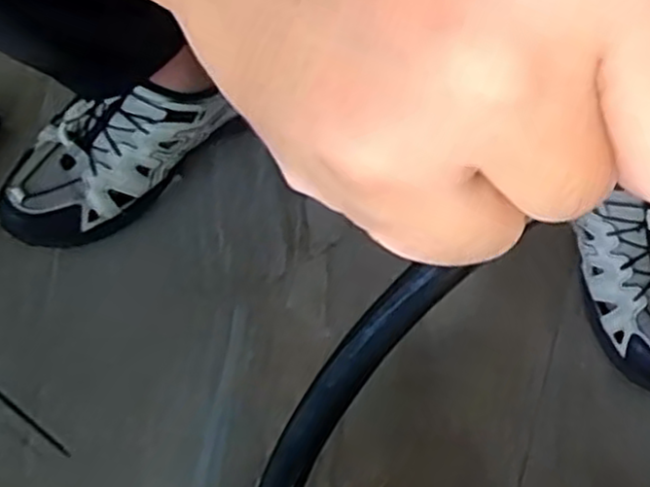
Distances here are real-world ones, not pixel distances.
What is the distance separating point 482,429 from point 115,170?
365mm

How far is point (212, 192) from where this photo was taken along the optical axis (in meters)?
0.687

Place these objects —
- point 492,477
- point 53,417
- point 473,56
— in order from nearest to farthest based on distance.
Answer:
point 473,56
point 492,477
point 53,417

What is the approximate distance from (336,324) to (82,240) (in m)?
0.225

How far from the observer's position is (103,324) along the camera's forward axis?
667 mm

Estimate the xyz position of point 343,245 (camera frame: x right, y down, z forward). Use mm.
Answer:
(19, 1, 659)

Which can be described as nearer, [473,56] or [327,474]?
[473,56]

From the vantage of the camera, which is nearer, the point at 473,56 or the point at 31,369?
the point at 473,56

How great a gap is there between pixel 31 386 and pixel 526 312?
1.353 ft

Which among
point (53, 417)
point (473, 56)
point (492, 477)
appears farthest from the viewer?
point (53, 417)

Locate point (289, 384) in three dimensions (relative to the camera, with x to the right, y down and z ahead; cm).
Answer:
(-2.6, 11.5, 62.6)

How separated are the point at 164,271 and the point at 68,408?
13.0 cm

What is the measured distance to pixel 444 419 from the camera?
0.600m

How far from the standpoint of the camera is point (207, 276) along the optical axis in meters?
0.661

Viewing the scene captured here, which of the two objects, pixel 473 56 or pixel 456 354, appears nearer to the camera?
pixel 473 56

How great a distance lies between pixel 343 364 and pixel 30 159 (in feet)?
1.068

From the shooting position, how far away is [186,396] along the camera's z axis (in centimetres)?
62.9

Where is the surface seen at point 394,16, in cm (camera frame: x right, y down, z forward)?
(0.8, -2.8, 8.6)

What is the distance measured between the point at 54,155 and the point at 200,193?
12.3cm

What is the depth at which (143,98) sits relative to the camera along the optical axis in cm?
58.3

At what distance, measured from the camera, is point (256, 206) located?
0.672 metres

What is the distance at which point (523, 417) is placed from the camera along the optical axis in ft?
1.935

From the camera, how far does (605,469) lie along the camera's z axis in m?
0.573
